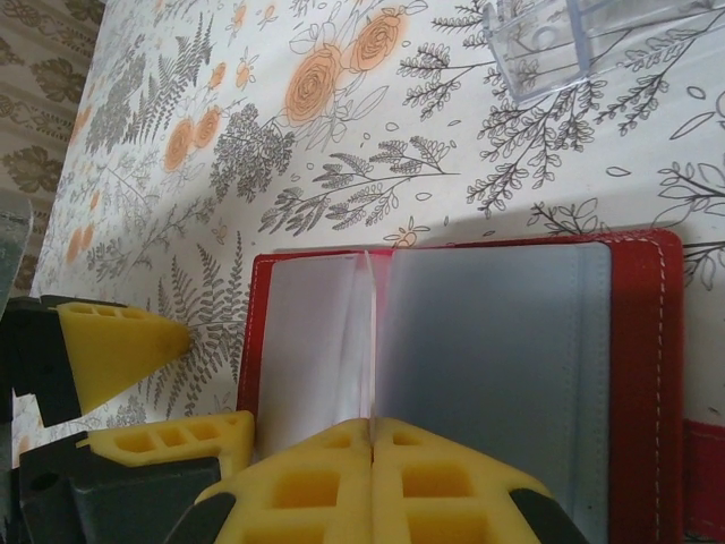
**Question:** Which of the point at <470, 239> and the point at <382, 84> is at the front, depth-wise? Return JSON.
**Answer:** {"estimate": "point at <470, 239>"}

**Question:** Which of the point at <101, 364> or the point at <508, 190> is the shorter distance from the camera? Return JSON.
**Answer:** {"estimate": "point at <508, 190>"}

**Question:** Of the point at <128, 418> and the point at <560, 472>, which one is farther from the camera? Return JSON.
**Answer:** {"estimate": "point at <128, 418>"}

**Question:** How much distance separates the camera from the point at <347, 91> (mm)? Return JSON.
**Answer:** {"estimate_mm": 198}

